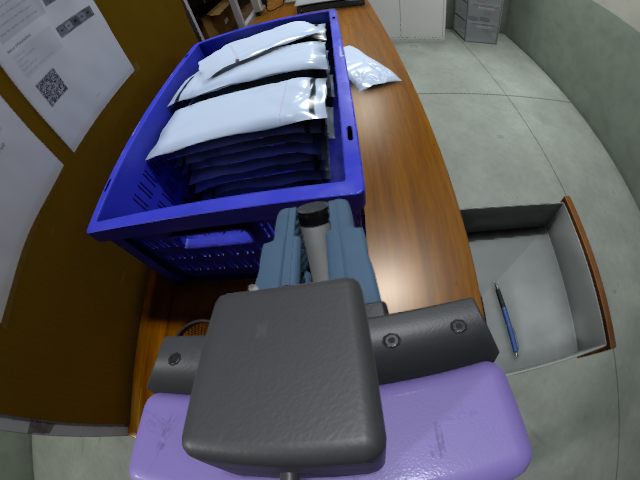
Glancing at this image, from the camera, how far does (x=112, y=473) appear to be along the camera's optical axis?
2.992 ft

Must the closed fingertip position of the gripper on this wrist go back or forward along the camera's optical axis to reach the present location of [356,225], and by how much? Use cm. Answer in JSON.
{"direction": "forward", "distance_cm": 11.0}

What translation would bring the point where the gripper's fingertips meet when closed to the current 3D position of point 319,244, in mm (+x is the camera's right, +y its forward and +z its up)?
(1, -9, -11)

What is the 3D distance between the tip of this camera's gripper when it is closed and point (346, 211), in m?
0.026

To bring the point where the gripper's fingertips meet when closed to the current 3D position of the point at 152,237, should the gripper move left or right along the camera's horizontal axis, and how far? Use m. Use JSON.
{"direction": "left", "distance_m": 0.192}

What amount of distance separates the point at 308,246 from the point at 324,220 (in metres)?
0.017

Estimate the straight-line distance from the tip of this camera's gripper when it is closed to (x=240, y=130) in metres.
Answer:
0.232

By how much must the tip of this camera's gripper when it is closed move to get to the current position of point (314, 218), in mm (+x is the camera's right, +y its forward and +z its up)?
(-1, -16, 2)

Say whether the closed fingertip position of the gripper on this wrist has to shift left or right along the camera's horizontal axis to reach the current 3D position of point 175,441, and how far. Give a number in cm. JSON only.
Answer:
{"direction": "left", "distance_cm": 3.3}

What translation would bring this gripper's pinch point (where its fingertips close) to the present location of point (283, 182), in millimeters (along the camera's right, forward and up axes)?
(-53, 261, 78)

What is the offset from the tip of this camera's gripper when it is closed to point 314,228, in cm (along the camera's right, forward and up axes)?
(-0.1, -1.3, -0.2)

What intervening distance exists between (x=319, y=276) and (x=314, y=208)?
0.038 meters

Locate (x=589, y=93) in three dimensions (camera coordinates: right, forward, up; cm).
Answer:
(212.7, 132.2, 115.6)

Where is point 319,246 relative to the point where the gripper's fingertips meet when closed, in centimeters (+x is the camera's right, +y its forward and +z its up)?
(0.1, -0.9, -1.2)

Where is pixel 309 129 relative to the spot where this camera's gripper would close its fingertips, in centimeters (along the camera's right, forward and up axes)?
(-1.1, 17.7, 12.8)

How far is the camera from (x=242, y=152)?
0.373 m

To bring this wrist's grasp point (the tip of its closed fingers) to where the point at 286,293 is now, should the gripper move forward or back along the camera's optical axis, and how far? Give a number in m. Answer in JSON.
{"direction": "back", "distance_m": 0.103}

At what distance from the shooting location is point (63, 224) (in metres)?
0.259

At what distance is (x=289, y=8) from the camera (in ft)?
3.288
